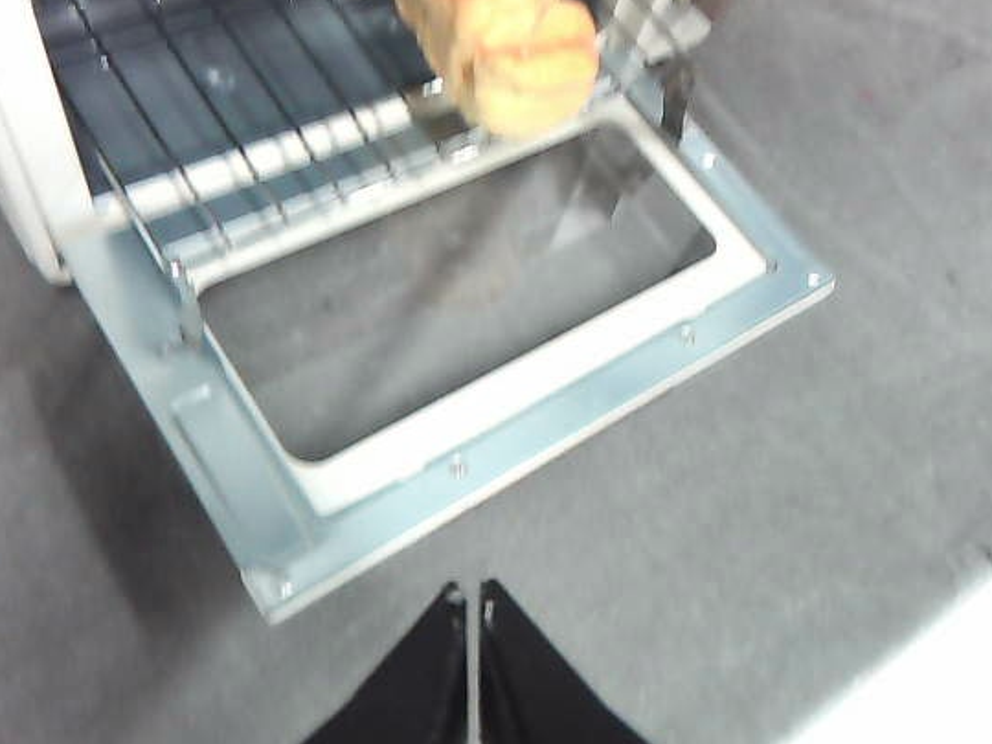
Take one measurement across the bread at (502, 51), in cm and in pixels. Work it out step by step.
True size ≈ 6.7 cm
Opposite edges: (425, 51), (596, 51)
Size in the image = 596 − 425 = 171 px
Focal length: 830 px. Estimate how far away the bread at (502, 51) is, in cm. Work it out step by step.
Depth = focal length × true size / size in the image = 830 × 6.7 / 171 = 32.5 cm
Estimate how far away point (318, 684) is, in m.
0.308
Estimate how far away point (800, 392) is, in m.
0.411
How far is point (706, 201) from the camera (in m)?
0.403
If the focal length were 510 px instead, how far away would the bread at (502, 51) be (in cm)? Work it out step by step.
Depth = focal length × true size / size in the image = 510 × 6.7 / 171 = 20.0 cm
